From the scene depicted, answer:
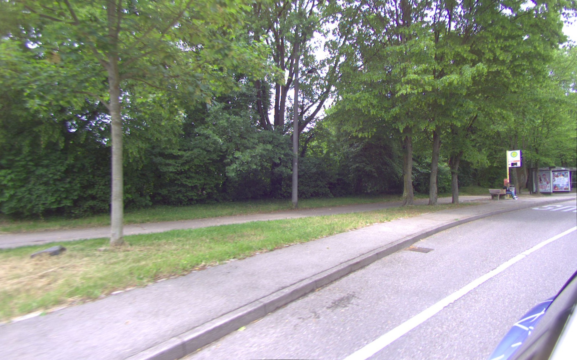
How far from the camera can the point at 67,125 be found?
12.4 meters

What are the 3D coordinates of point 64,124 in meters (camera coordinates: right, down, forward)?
(-9.12, -2.09, 12.37)

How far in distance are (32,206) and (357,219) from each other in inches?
447

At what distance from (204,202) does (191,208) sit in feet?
5.95

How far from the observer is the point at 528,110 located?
14.6 meters

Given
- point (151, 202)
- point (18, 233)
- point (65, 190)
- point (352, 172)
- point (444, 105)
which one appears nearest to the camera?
point (18, 233)

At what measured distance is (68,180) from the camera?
1101 cm

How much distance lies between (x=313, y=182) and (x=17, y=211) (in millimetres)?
15285

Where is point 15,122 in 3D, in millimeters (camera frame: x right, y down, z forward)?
(-9454, -1844, 10479)

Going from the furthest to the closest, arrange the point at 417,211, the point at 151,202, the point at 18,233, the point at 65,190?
the point at 151,202, the point at 417,211, the point at 65,190, the point at 18,233

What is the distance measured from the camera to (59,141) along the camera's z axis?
10.4 meters

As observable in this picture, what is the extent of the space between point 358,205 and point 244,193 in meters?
7.42

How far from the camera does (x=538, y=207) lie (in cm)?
1510

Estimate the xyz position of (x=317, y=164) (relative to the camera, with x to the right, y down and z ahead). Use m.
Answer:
(2.28, -0.80, 20.55)

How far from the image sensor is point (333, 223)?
8682 millimetres

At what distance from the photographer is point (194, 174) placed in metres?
15.2

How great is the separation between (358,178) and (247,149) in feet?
48.5

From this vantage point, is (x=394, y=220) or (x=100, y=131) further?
(x=100, y=131)

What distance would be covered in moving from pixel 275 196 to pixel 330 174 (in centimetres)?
623

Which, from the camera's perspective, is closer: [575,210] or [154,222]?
[154,222]

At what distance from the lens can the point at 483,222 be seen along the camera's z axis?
33.6 feet

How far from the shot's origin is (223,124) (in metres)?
14.2

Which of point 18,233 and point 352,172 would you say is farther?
point 352,172
